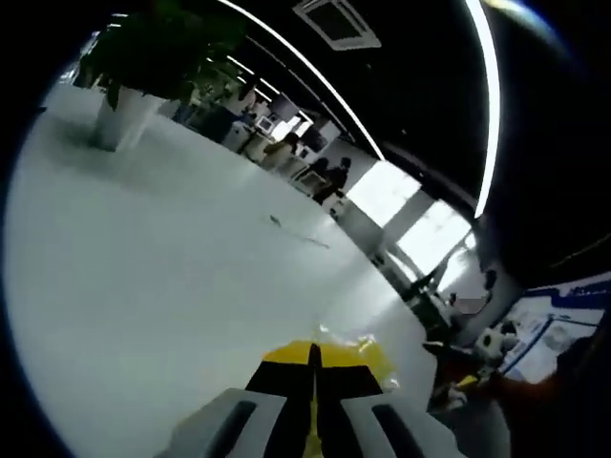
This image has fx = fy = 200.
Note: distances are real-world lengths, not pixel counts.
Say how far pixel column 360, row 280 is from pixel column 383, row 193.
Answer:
5.16 meters
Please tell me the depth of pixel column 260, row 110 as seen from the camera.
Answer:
5.19 meters
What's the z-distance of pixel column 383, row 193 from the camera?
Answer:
5.24 meters
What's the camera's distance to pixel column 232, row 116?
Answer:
1.97 meters
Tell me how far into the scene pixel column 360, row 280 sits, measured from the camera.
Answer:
0.67 meters
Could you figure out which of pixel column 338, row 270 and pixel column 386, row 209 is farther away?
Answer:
pixel column 386, row 209
